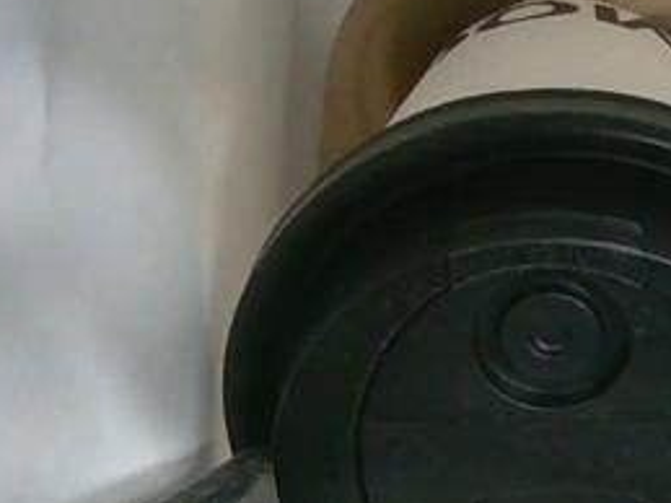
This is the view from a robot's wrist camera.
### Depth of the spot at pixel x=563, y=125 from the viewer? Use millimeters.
124 mm

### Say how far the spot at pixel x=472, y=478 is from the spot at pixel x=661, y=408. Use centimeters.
2.5 cm

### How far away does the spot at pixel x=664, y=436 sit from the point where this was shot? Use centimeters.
12.8 cm

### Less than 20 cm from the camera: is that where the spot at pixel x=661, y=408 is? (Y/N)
Y

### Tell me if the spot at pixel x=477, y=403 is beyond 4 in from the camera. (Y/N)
Y

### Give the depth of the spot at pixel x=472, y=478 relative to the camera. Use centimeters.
13.6 cm

